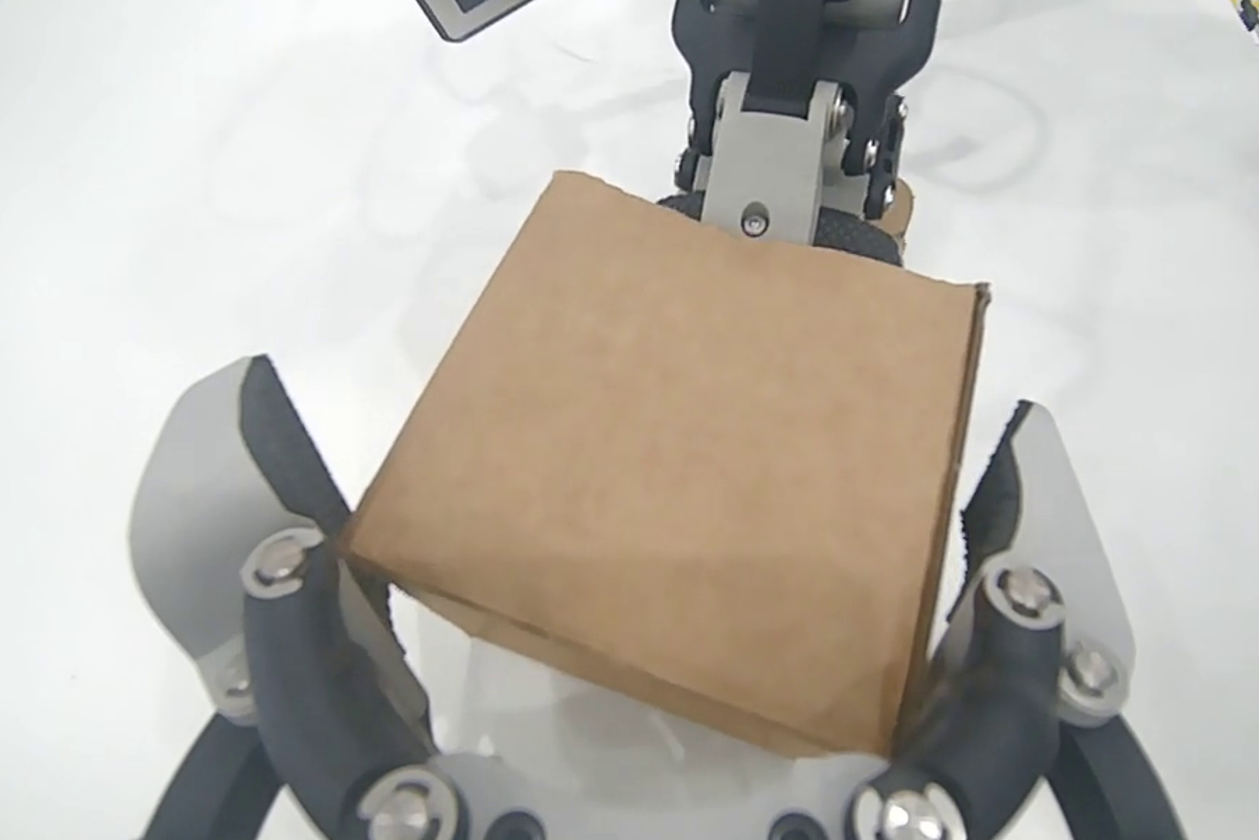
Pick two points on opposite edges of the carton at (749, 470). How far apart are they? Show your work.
Real span ≈ 7.9 cm
Opposite edges: (445, 355), (942, 544)
Span in the image = √((942 − 445)² + (544 − 355)²) = 532 px
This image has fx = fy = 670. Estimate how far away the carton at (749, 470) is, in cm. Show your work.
Distance = focal length × real span / span in the image = 670 × 7.9 / 532 = 9.9 cm
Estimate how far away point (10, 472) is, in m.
0.179
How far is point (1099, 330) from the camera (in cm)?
20.8
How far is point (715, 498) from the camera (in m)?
0.092
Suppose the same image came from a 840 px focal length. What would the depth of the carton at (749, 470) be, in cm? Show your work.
Distance = focal length × real span / span in the image = 840 × 7.9 / 532 = 12.5 cm
